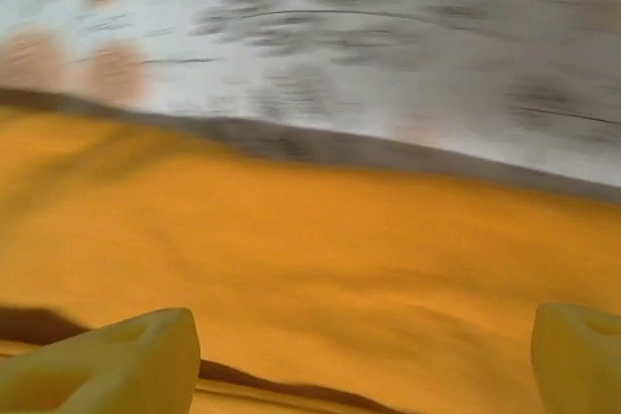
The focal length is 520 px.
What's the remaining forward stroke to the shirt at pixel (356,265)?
6.5 cm
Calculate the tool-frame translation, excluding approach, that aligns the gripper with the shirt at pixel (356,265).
left by 0.2 cm, down by 3.9 cm
